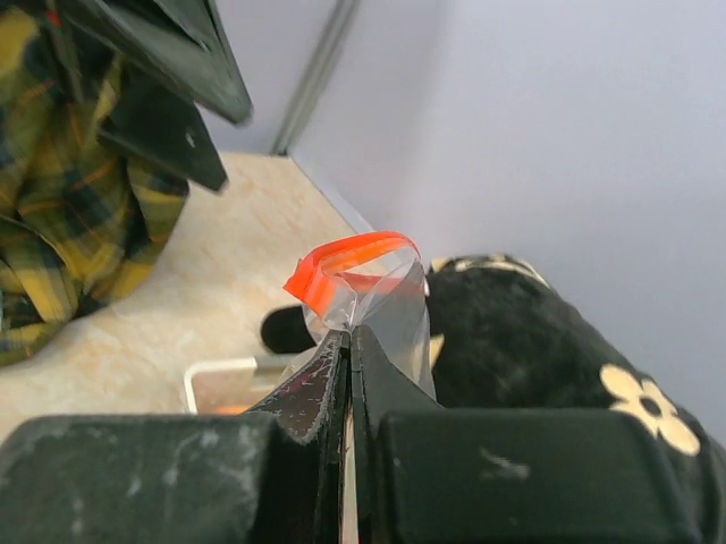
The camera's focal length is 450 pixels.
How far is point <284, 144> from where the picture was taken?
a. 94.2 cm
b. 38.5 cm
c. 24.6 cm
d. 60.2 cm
a.
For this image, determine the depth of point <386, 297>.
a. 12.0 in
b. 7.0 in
b.
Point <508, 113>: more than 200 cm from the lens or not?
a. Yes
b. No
b.
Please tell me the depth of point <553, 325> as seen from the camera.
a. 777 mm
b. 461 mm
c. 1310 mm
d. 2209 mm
b.
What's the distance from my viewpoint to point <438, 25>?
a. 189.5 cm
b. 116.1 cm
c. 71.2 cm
c.
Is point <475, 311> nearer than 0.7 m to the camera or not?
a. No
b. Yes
b.
